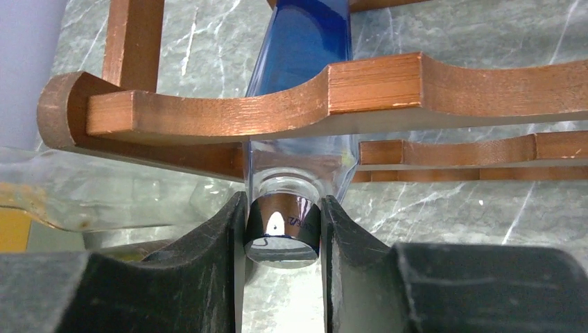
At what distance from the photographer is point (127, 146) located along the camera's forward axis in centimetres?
12.9

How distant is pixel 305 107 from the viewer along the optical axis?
101mm

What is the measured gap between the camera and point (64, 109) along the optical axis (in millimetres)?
105

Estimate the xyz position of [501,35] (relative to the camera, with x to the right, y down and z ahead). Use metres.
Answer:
(0.216, -0.138, 0.318)

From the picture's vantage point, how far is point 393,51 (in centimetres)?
34.9

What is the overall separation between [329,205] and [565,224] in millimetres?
285

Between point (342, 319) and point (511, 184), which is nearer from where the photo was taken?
point (342, 319)

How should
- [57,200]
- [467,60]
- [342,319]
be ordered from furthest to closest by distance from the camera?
[467,60], [57,200], [342,319]

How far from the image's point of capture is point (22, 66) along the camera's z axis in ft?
1.645

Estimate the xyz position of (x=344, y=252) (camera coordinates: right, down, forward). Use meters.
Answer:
(0.011, 0.022, 0.075)

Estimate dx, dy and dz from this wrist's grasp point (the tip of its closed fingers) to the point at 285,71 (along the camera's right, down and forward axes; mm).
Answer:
(-2, -70, 14)

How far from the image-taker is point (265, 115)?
0.110m

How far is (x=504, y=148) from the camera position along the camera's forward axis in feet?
0.567

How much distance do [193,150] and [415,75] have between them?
0.128 meters

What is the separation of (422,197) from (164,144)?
0.266 metres

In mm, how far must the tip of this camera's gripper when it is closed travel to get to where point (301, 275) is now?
221

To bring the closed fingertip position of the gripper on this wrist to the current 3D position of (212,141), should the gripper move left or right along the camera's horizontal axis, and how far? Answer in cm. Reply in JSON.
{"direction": "left", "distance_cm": 3.1}

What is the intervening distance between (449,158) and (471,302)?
0.577 feet

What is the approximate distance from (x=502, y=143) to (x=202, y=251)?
6.96 inches

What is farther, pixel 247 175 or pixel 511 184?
pixel 511 184

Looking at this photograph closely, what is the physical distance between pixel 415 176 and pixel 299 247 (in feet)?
0.733

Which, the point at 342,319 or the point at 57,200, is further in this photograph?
the point at 57,200

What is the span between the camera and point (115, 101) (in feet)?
0.351

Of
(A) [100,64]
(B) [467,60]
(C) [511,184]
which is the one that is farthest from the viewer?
(A) [100,64]

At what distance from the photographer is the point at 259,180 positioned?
0.452 feet

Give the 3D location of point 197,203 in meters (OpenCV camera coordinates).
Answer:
(-0.133, 0.050, 0.395)

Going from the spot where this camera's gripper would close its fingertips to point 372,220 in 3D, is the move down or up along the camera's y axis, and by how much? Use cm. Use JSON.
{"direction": "down", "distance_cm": 4.2}
